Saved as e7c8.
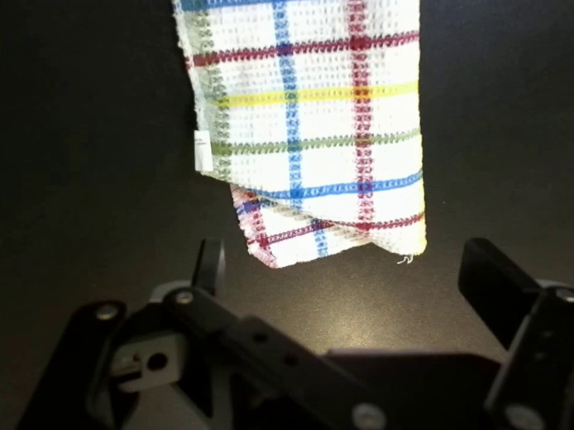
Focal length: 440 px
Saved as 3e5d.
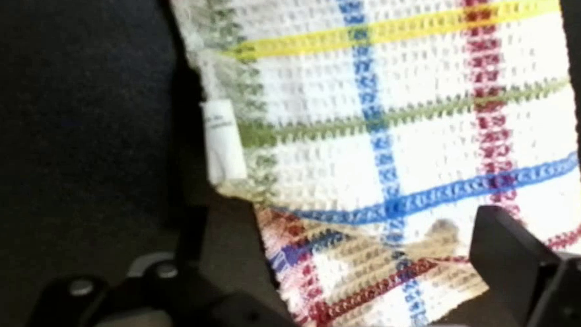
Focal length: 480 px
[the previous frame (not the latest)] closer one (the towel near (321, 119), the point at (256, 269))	The towel near (321, 119)
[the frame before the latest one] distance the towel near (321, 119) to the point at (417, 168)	70 mm
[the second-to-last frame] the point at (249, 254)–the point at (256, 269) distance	14 mm
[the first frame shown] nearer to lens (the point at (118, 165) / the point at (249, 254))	The point at (118, 165)
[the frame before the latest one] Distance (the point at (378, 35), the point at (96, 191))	194 mm
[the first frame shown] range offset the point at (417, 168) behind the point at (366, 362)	185 mm
